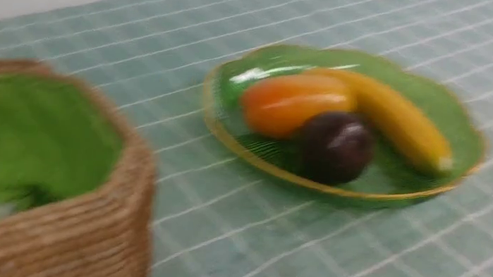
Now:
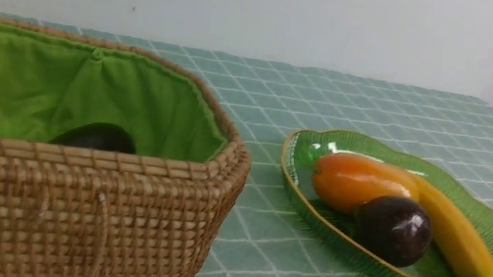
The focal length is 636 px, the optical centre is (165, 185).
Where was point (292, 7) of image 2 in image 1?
out of view
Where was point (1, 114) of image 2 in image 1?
out of view
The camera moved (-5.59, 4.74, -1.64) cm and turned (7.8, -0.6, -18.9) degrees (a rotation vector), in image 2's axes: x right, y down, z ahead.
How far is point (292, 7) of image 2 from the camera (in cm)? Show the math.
In image 1: out of view, so can't triangulate
Depth by eye ≈ 85.9 cm
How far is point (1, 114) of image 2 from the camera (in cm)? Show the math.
In image 1: out of view, so can't triangulate
Depth by eye ≈ 45.1 cm
